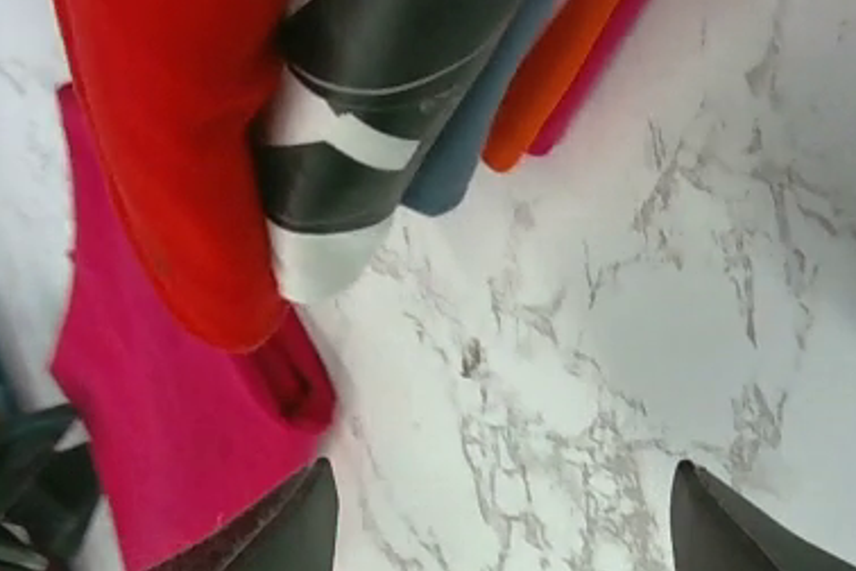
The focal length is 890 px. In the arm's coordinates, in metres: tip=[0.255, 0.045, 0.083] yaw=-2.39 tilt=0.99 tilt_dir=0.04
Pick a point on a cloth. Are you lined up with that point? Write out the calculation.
Cloth: at (195, 424)
Going straight down, the gripper lands at: (750, 397)
Error right in the image ≈ -0.245 m
Error up in the image ≈ -0.066 m
Image right, in the arm's axes = (cos(yaw), sin(yaw)) = (cos(-2.39), sin(-2.39)) = (-0.731, -0.683)
Image up, in the arm's axes = (-sin(yaw), cos(yaw)) = (0.683, -0.731)
Move = error right × image right + error up × image up = -0.245 × (-0.731, -0.683) + (-0.066) × (0.683, -0.731) = (0.134, 0.216) m
Goal = tip + move = (0.255, 0.045) + (0.134, 0.216) = (0.389, 0.261) m
Length of the move = √(0.134² + 0.216²) = 0.254 m
Lined up (within 0.02 m)? 0.254 ≥ 0.02, so no
